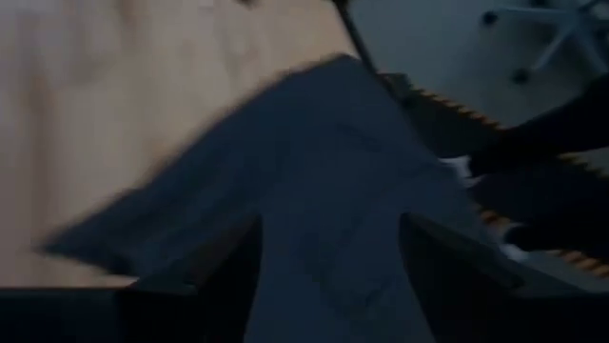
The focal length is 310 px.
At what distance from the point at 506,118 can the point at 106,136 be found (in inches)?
64.20

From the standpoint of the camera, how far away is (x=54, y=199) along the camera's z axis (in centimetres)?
37.1

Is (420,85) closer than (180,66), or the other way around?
(180,66)

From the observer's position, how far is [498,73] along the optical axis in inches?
61.03

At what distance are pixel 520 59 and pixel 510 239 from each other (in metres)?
1.008

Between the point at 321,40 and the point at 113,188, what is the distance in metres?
0.371

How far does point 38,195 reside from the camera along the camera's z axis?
370mm

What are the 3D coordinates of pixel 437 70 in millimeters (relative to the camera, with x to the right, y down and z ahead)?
(646, -513, 1518)

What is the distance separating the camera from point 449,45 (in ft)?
5.209

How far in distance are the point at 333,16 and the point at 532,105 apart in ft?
4.786

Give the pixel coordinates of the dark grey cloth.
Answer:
(328,257)

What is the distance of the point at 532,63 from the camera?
1.598 meters

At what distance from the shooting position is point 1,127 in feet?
1.291

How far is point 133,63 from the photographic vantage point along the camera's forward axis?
0.444 meters

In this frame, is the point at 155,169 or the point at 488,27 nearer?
the point at 155,169

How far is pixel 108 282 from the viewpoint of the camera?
0.348 m

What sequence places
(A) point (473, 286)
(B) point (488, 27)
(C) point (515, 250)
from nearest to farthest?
(A) point (473, 286)
(C) point (515, 250)
(B) point (488, 27)

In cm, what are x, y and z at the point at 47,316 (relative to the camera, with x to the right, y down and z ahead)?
(-3.0, 1.6, 3.5)
